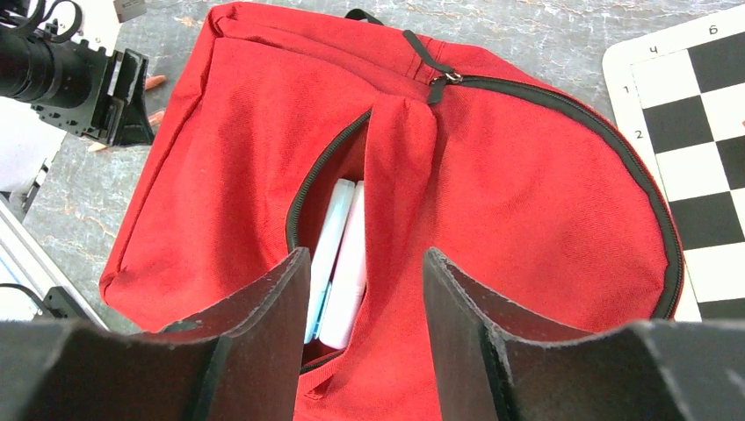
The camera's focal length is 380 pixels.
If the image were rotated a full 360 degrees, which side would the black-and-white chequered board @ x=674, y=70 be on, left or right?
Right

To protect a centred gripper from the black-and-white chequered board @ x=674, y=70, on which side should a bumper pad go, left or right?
Right

